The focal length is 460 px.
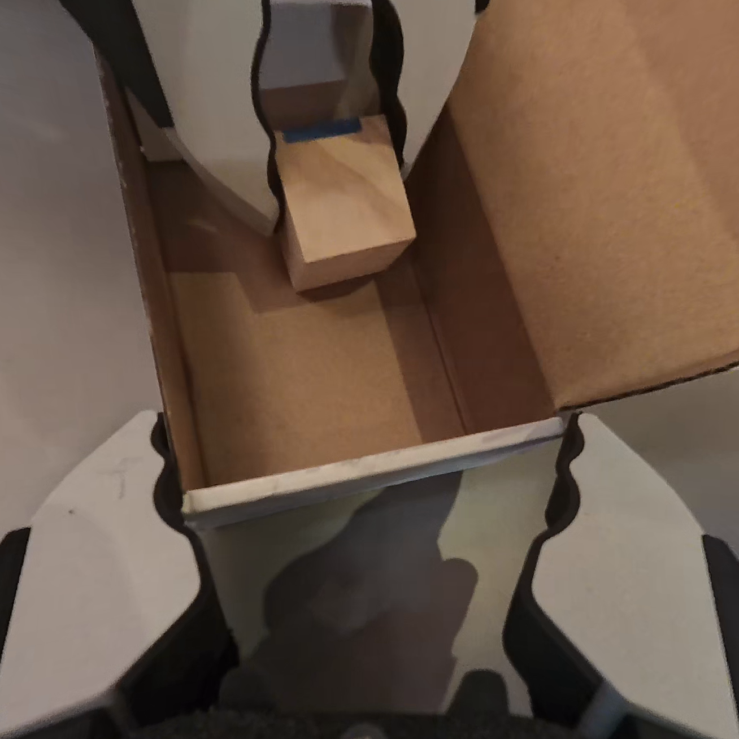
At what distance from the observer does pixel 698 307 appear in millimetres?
124

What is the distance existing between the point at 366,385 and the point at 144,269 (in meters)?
0.083

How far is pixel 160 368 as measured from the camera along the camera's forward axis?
11.6 cm

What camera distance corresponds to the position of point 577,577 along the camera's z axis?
6.9cm

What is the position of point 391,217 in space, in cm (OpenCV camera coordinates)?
(0.7, -4.7, 15.6)

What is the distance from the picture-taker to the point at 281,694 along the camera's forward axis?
0.129 meters

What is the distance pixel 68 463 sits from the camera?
0.145 m

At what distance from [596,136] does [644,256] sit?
0.040 m

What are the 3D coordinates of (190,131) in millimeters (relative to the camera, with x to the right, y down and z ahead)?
(-44, -57, 123)

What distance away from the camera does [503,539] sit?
0.165 meters

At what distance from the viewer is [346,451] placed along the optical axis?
163mm

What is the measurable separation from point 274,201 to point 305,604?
0.424 ft

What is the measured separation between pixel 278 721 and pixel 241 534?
107 mm

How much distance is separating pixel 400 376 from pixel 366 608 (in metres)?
0.086

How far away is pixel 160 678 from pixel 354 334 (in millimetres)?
138

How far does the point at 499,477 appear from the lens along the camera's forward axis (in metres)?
0.174

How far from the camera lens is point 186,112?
0.389ft

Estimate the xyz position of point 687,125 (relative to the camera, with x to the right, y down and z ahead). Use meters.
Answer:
(0.087, -0.065, 0.137)
